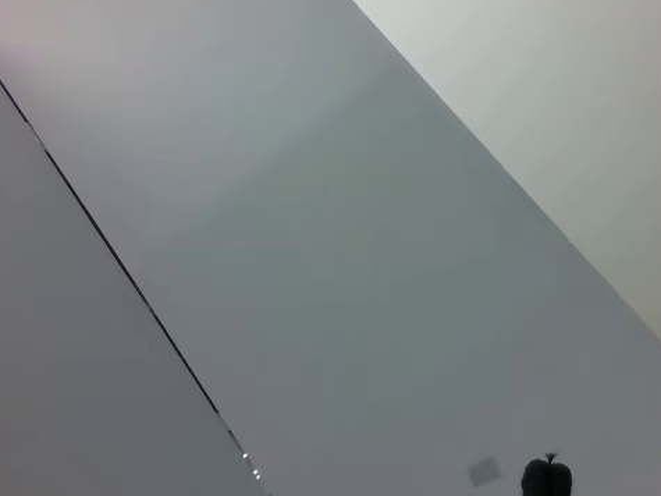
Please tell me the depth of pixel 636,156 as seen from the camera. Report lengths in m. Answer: about 1.754 m
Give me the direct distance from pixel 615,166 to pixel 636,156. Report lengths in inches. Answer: about 1.7 in
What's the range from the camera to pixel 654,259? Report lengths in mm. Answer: about 1735 mm
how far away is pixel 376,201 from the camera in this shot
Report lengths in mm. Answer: about 864 mm
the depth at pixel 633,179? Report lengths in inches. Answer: about 69.1 in
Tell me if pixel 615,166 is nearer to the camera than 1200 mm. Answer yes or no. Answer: no
